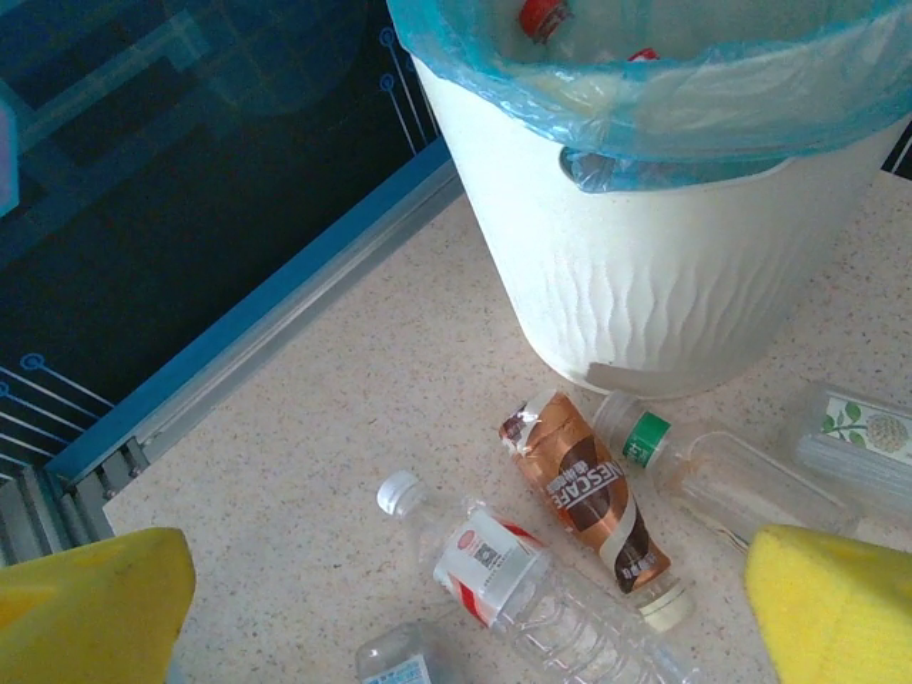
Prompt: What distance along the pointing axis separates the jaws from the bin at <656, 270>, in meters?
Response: 0.187 m

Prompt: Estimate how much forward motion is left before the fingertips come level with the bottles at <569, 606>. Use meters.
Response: 0.170 m

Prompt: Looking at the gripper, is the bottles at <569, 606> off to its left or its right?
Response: right

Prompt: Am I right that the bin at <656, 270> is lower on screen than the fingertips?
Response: no

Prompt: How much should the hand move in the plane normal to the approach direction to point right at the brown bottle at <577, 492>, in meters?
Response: 0.074 m to the right; 0.168 m down

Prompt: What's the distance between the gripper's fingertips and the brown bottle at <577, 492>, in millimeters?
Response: 280 mm

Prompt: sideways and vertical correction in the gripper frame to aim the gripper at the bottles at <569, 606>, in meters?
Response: 0.067 m to the right; 0.224 m down

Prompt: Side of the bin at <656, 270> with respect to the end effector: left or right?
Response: right

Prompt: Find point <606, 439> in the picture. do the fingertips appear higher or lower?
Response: lower

